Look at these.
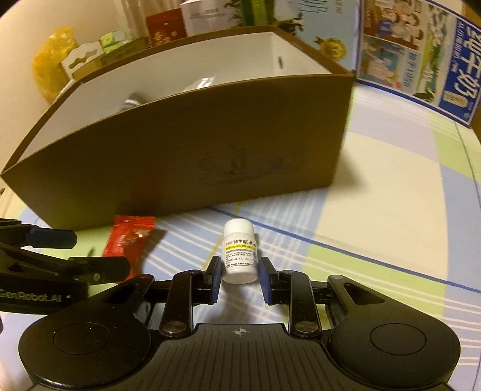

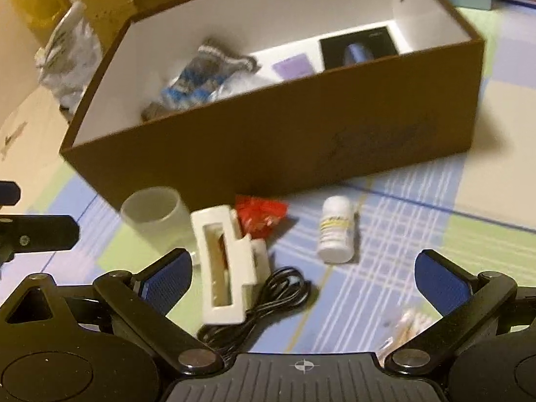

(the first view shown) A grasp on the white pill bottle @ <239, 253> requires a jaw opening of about 2.3cm.
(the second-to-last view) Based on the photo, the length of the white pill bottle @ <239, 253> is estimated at 4.4cm.
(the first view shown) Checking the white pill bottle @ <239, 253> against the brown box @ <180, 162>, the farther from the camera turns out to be the brown box.
